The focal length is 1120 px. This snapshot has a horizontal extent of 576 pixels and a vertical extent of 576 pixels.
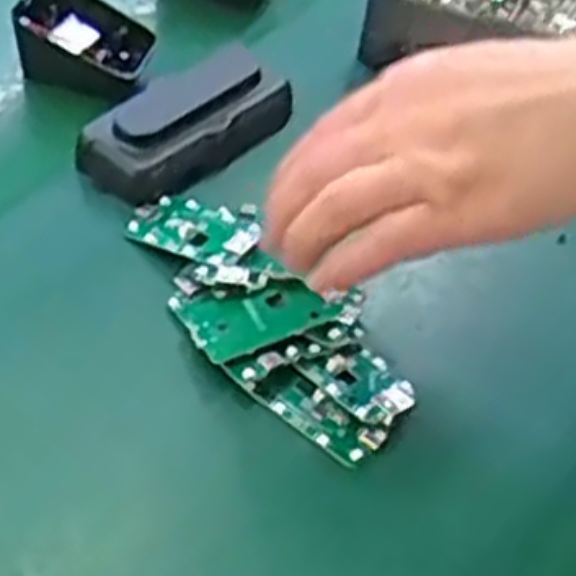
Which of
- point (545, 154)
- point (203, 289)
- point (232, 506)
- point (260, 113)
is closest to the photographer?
point (545, 154)

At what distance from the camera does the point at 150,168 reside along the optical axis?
1.671ft

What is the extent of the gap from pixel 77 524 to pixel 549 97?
0.723ft

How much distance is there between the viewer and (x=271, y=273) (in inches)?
18.39

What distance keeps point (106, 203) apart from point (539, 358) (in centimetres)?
20.1

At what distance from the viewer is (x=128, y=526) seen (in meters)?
0.407

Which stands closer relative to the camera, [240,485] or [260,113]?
[240,485]

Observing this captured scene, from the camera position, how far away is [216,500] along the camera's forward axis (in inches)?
16.59

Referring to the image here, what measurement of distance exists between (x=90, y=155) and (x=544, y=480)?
0.247 meters

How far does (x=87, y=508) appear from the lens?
40.9 cm

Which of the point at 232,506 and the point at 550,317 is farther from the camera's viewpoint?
the point at 550,317

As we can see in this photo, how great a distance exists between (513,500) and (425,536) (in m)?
0.042

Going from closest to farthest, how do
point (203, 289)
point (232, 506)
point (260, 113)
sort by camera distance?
1. point (232, 506)
2. point (203, 289)
3. point (260, 113)

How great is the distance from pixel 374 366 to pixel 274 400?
0.044m

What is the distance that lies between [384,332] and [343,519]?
0.089 m

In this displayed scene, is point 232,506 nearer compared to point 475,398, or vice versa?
point 232,506

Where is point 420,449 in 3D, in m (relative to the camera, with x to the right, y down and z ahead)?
(0.053, 0.065, 0.456)

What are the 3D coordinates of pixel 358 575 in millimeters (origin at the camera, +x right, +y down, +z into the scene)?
(27, 110, 426)

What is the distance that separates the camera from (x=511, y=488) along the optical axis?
464mm

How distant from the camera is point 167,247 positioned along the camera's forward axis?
1.596 ft

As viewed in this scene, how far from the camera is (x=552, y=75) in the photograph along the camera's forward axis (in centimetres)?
38.9

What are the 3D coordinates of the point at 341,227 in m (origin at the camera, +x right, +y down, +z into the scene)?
(0.018, -0.021, 0.400)

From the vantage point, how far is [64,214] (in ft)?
1.633
